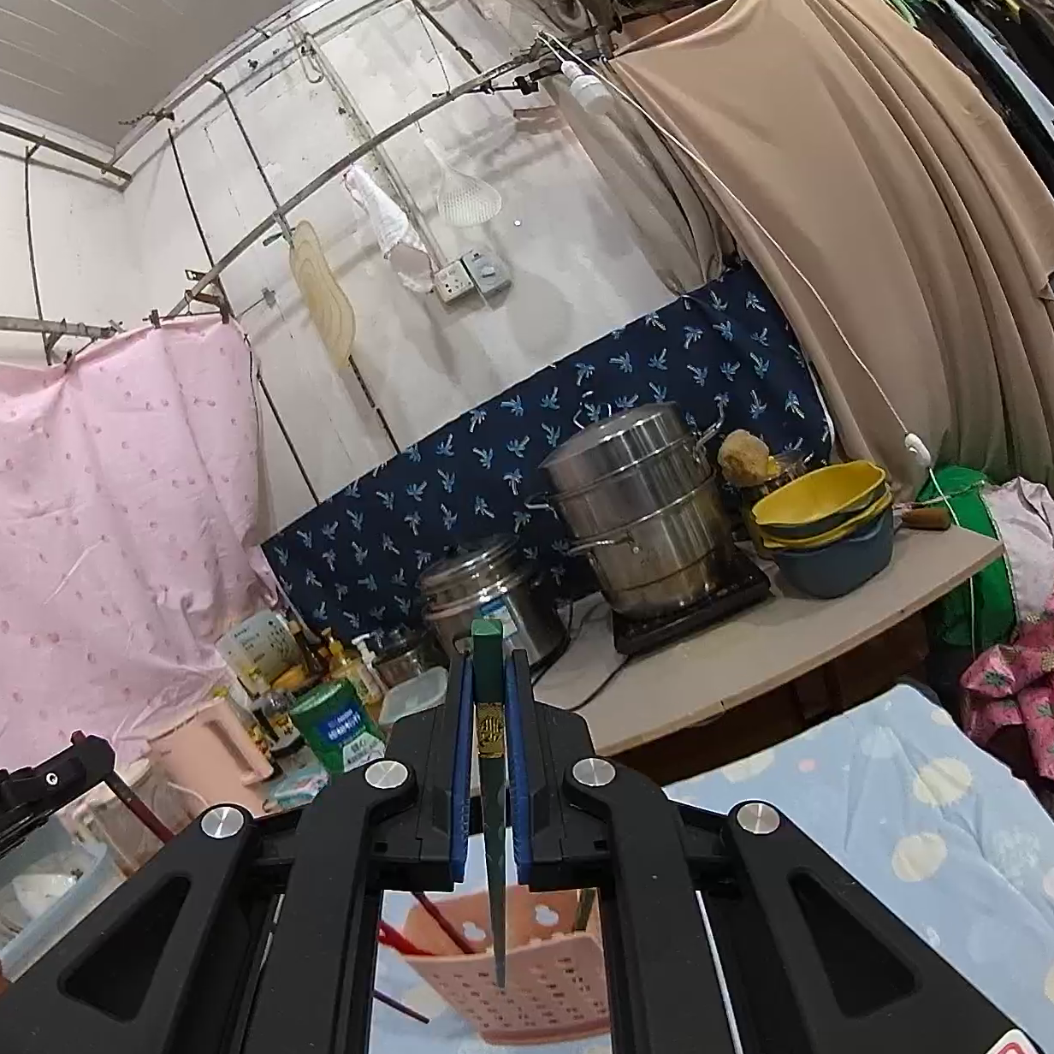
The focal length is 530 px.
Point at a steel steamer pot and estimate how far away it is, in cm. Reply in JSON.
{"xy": [636, 487], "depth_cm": 78.9}
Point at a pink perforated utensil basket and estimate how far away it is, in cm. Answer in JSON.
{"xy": [555, 969], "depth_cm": 25.4}
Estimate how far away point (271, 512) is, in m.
1.45
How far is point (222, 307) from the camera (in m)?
1.30
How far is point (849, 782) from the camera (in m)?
0.39
